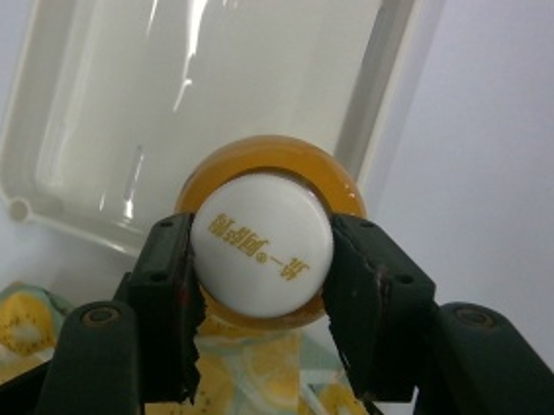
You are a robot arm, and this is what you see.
Quick one: is the white cap under 2 centimeters wide? Format: JSON
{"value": false}

Can you tell how far the white cap is from the camera? Report lengths in centimetres. Format: JSON
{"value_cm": 9.4}

